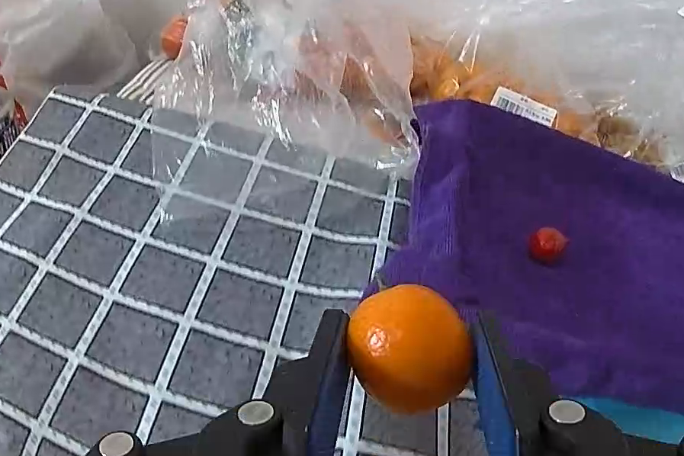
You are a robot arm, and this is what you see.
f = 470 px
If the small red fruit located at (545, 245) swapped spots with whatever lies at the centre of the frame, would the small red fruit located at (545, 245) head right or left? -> left
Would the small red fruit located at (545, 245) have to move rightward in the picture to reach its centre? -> no
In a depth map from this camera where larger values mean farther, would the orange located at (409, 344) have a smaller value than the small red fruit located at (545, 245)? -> yes
